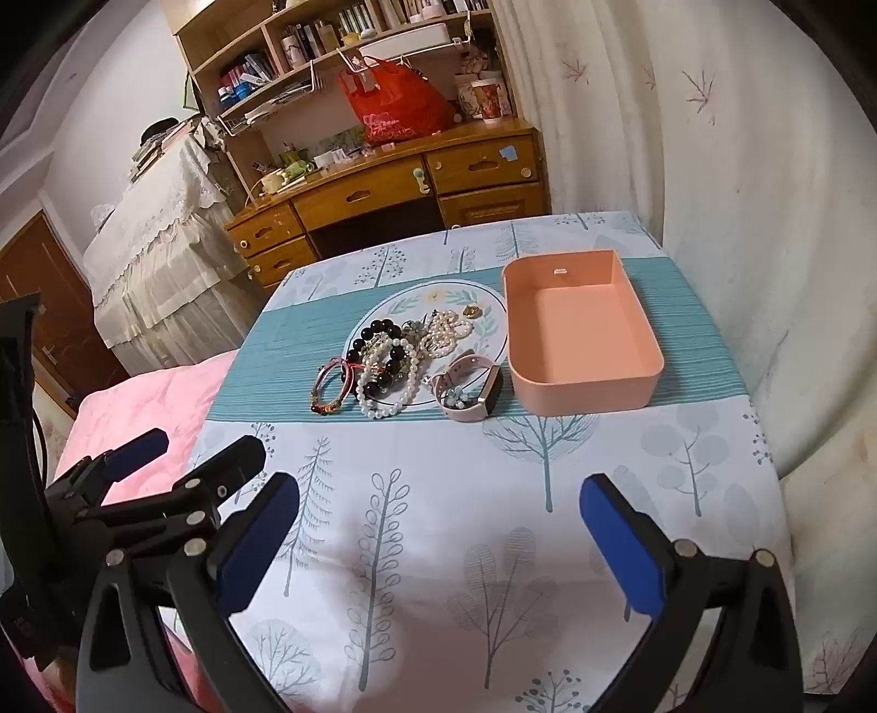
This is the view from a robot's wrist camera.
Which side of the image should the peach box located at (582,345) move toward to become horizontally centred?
Left

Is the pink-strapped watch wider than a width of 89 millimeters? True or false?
False

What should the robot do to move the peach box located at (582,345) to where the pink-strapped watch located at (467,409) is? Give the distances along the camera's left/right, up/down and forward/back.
Left 117 millimeters; down 58 millimeters; back 30 millimeters

